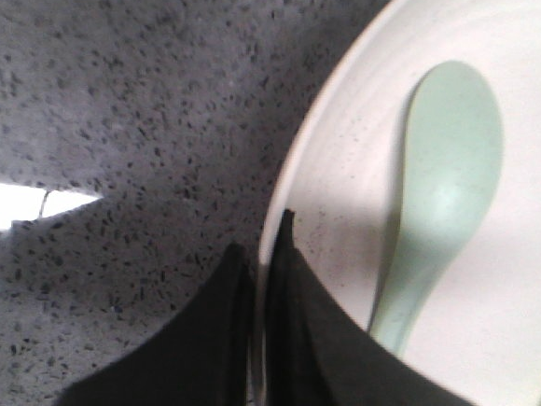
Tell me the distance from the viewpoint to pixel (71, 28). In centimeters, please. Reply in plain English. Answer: Pixel (71, 28) lies at roughly 13.4 centimetres from the camera.
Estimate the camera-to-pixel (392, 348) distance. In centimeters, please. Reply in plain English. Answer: In camera coordinates, pixel (392, 348) has a depth of 17.9 centimetres.
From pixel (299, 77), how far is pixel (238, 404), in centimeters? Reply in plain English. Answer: The 3D distance between pixel (299, 77) and pixel (238, 404) comes to 10.5 centimetres.
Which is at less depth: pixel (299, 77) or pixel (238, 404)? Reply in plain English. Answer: In the depth comparison of pixel (299, 77) and pixel (238, 404), the closer one is pixel (238, 404).
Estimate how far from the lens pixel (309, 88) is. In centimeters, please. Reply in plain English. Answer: Pixel (309, 88) lies at roughly 15.3 centimetres from the camera.
